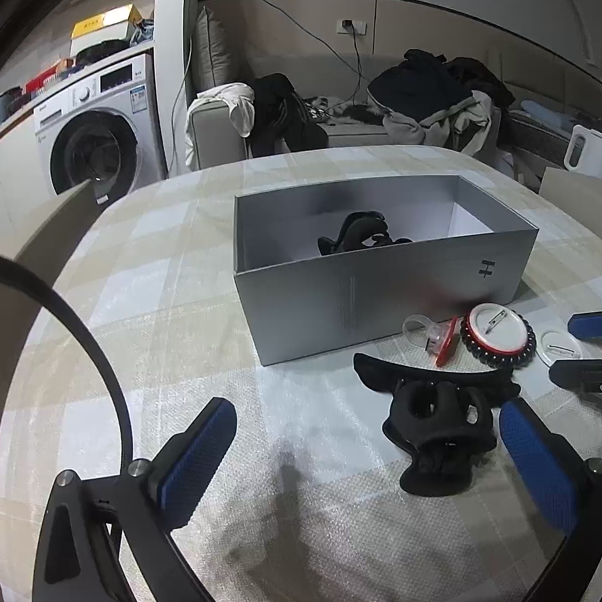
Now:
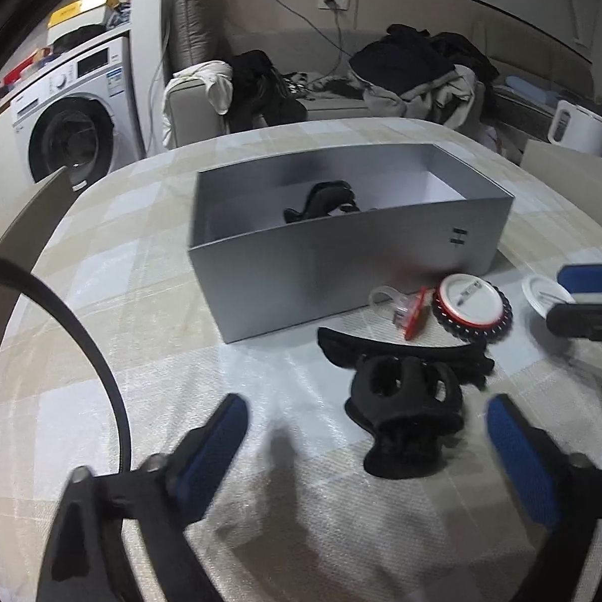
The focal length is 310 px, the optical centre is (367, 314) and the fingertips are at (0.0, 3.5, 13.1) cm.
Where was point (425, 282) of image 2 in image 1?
[455, 311]
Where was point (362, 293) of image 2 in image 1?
[397, 321]
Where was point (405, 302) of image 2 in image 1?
[437, 330]
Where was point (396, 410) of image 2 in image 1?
[434, 431]
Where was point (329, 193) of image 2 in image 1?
[363, 223]
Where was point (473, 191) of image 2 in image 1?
[500, 223]
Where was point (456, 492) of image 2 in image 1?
[484, 508]
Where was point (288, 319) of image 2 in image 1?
[325, 344]
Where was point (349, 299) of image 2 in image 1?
[384, 327]
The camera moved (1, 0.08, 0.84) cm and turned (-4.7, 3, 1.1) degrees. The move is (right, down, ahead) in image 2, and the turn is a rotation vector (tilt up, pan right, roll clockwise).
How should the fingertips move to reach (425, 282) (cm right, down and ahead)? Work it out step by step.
Match in image 1: (455, 311)
Lens distortion: too large to triangulate
Depth by eye ≈ 18.9 cm
Right of the camera = (x - centre x) · depth / focal length = (425 - 367) · 18.9 / 310 = 3.5 cm
Down from the camera = (y - centre y) · depth / focal length = (282 - 314) · 18.9 / 310 = -2.0 cm
From the fingertips = (right, down, depth) - fingertips = (3.5, -2.0, 18.9) - (0.0, 3.5, 13.1) = (3.5, -5.5, 5.8) cm
Between the fingers? no
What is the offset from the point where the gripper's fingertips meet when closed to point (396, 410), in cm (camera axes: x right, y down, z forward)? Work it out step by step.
Match in image 1: (434, 431)
Lens distortion: too large to triangulate
Depth by eye ≈ 10.8 cm
Right of the camera ≈ 1.1 cm
Down from the camera ≈ 3.5 cm
From the fingertips = (right, down, depth) - fingertips = (1.1, 3.5, 10.8) - (0.0, 3.5, 13.1) = (1.1, 0.0, -2.3) cm
Between the fingers? yes
